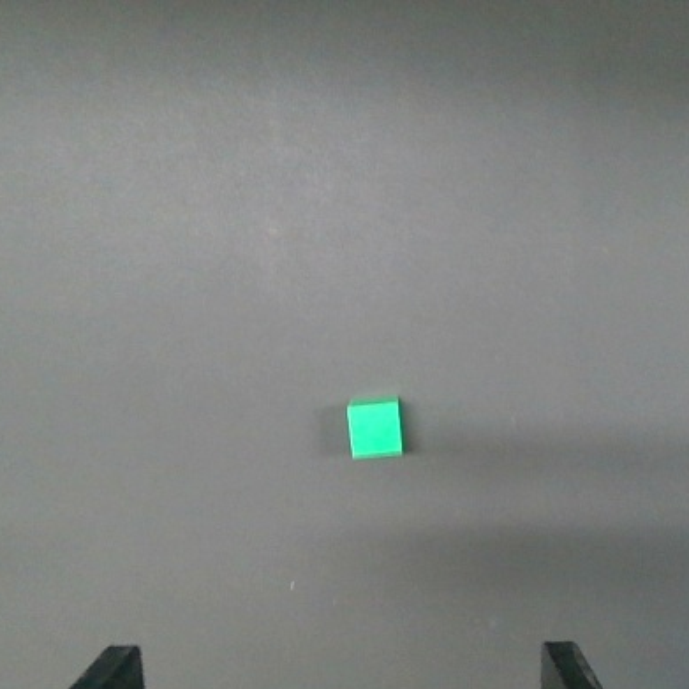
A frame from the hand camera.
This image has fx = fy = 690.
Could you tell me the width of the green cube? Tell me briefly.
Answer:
Width-wise, the green cube comes in at 0.037 m.
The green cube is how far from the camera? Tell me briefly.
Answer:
The distance from the camera to the green cube is 0.491 m.
